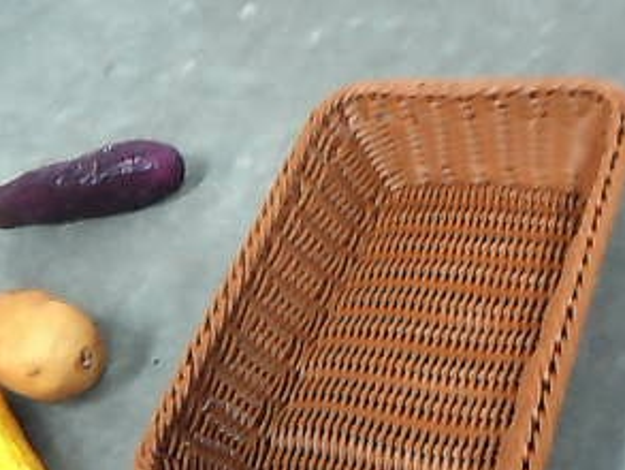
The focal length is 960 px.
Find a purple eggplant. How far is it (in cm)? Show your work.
Location: (124, 176)
Edge pixels: (71, 161), (82, 219)
Span in pixels = sqrt((82 - 71)^2 + (219 - 161)^2) = 59 px
Actual span ≈ 3.9 cm
Depth = focal length * actual span / span in pixels = 960 * 3.9 / 59 = 63.5 cm
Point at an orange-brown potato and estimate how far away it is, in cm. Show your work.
Location: (30, 340)
Edge pixels: (13, 389), (58, 297)
Span in pixels = sqrt((58 - 13)^2 + (389 - 297)^2) = 102 px
Actual span ≈ 5.7 cm
Depth = focal length * actual span / span in pixels = 960 * 5.7 / 102 = 53.6 cm
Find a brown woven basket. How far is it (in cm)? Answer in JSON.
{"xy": [361, 400], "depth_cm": 49.8}
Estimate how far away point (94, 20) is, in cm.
79.7
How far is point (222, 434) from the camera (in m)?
0.48
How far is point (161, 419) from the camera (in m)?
0.45
